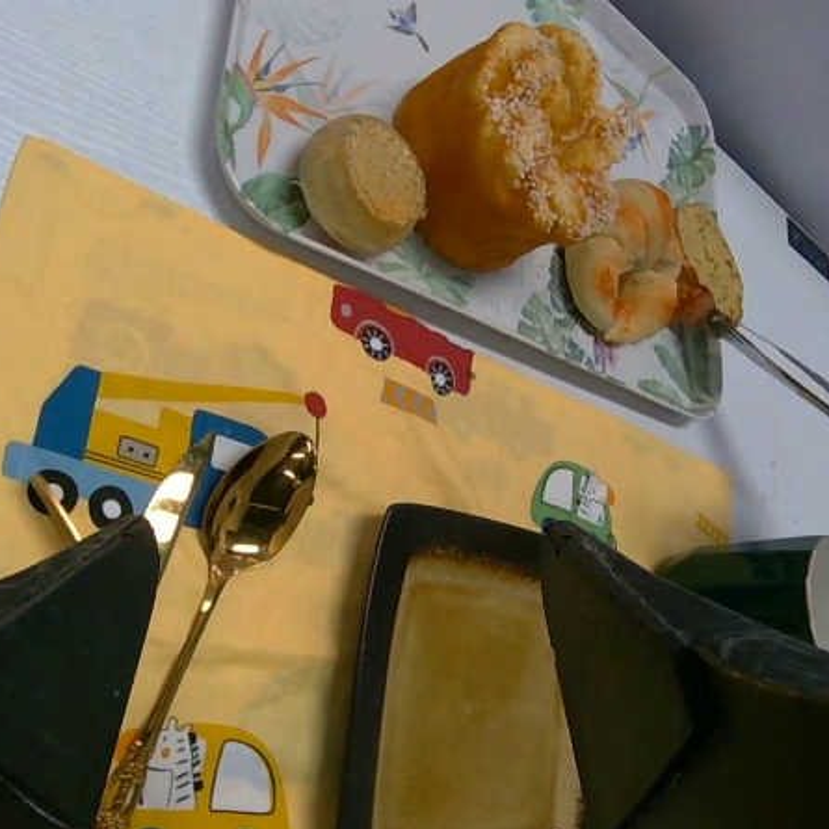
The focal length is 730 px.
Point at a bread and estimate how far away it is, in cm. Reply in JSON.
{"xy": [512, 138], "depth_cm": 34.7}
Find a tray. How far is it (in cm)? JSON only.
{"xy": [305, 60], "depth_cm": 38.3}
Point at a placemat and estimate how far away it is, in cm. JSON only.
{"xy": [132, 326], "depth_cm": 30.9}
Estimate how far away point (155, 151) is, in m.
0.328
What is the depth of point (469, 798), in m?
0.376
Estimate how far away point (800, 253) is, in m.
0.775
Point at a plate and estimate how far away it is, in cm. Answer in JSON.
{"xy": [458, 785], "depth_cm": 37.3}
